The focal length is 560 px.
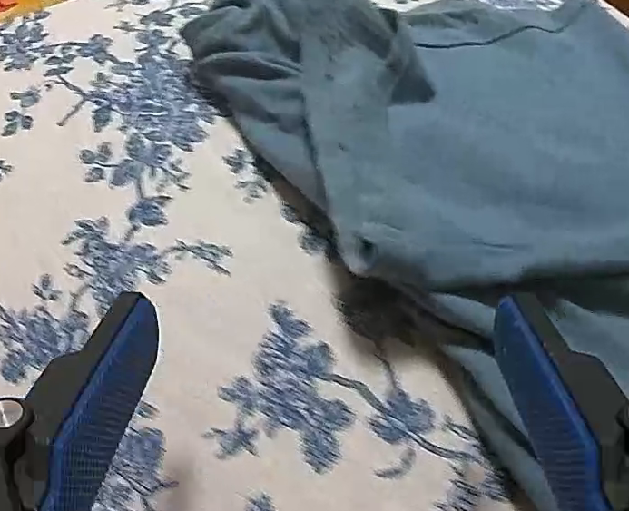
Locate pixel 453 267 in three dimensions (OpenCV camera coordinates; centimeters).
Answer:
(4.0, 0.4, 15.9)

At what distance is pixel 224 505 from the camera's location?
0.144m

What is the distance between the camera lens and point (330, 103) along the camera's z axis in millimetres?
194

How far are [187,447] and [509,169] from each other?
5.73 inches

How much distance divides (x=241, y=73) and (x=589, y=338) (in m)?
0.168

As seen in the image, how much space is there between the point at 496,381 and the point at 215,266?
3.89 inches

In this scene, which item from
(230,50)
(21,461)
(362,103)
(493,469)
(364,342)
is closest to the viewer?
(21,461)

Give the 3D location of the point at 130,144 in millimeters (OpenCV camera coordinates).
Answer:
(-77, -45, 223)

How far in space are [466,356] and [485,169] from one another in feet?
0.235

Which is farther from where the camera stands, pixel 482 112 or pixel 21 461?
pixel 482 112

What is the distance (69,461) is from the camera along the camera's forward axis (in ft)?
0.238

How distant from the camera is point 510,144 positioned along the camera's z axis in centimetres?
20.9

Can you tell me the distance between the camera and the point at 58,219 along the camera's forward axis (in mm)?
199

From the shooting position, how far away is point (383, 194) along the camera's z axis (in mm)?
178

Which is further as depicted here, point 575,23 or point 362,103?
point 575,23

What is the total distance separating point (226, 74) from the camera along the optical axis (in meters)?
0.228

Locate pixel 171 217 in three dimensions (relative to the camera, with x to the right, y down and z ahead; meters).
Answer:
(-0.053, -0.013, 0.202)

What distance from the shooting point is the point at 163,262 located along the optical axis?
0.190 metres

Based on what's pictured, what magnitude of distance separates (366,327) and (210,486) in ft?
0.228

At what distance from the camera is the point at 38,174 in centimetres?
21.2

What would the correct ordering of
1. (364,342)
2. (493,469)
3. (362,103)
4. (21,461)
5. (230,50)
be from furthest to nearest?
(230,50)
(362,103)
(364,342)
(493,469)
(21,461)

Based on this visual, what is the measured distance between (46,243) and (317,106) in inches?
4.41

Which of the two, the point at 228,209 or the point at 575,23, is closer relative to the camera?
the point at 228,209
